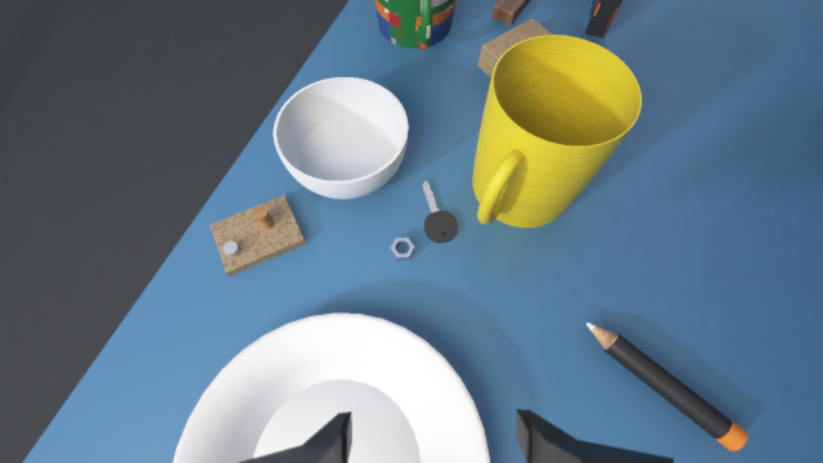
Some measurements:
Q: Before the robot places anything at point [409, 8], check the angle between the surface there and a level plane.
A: About 88°
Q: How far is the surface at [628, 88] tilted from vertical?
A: About 0°
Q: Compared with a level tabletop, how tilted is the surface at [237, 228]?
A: About 0°
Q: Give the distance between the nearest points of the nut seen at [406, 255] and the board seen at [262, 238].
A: About 7 cm
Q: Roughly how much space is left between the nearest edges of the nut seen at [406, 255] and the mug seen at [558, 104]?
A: About 5 cm
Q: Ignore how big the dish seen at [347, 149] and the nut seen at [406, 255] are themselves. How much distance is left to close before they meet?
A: About 4 cm
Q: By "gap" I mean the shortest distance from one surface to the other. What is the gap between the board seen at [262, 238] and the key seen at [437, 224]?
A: About 9 cm
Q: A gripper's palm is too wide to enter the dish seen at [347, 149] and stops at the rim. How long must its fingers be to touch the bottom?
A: About 4 cm
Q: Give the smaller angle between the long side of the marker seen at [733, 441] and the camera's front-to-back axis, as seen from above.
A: About 49°
